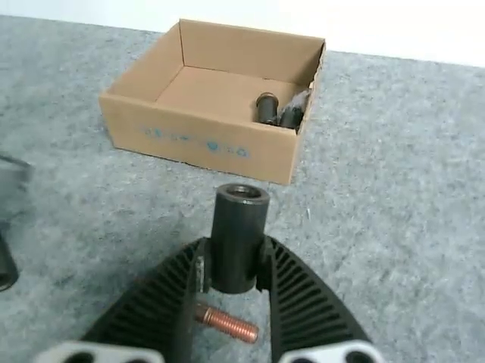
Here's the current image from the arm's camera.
Q1. Measure the black sleeve for me, longest side. Roughly is fine. Tell me briefly.
A1. Maybe 42mm.

Q2. Estimate the distance from the camera to the black sleeve. Roughly is fine. Tell me briefly.
A2. 119mm.

Q3. the black sleeve, width
Roughly is fine. Tell me briefly.
A3. Close to 19mm.

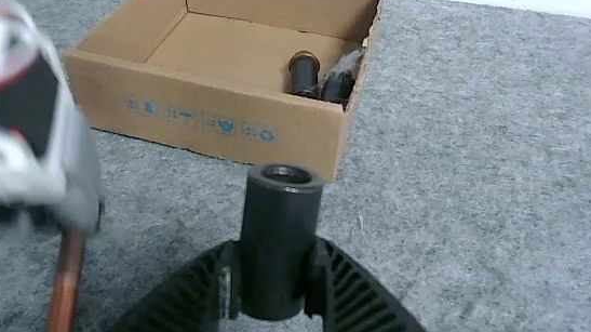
Q4. Measure the dark sleeve for me, longest side. Roughly is fine. Tell me briefly.
A4. Maybe 38mm.

Q5. Estimate the distance from the camera to the dark sleeve. Roughly is fine. Tell me briefly.
A5. 108mm.

Q6. the dark sleeve, width
Roughly is fine. Tell me briefly.
A6. Close to 17mm.

